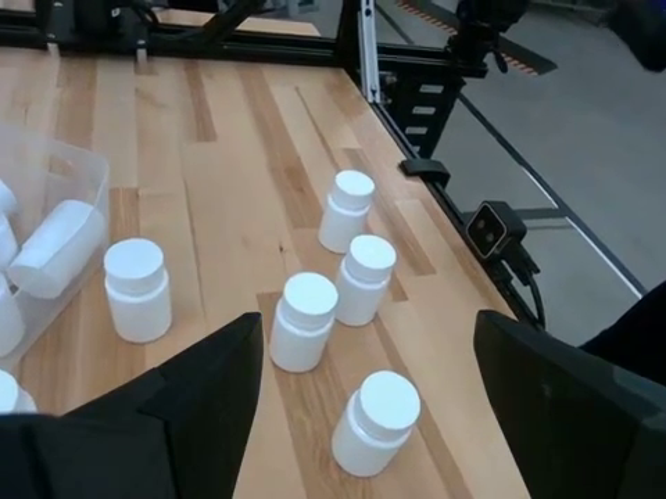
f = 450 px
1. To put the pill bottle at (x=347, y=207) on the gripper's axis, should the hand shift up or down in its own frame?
down
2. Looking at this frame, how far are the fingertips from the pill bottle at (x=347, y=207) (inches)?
about 11.4 in
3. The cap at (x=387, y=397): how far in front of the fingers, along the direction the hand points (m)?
about 0.114 m
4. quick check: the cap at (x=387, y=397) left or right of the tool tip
right
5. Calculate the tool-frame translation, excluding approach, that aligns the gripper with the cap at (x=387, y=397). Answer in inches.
right 0.8 in, down 4.2 in
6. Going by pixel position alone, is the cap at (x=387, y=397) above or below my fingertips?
below
